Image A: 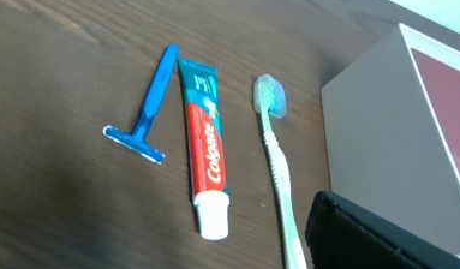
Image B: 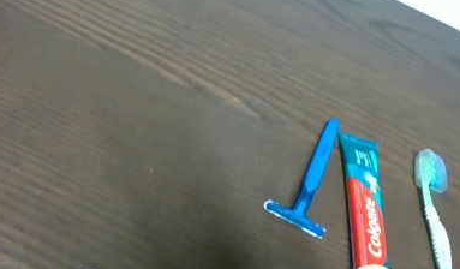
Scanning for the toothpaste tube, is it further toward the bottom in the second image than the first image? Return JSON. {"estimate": "yes"}
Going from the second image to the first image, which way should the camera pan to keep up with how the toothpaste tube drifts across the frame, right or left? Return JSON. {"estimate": "left"}
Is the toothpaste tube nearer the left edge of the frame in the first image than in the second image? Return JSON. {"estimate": "yes"}
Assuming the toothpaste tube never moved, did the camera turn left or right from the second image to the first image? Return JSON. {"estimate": "right"}
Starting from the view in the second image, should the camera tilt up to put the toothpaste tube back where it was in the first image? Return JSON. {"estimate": "no"}
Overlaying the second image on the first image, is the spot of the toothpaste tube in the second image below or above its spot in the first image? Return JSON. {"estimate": "below"}
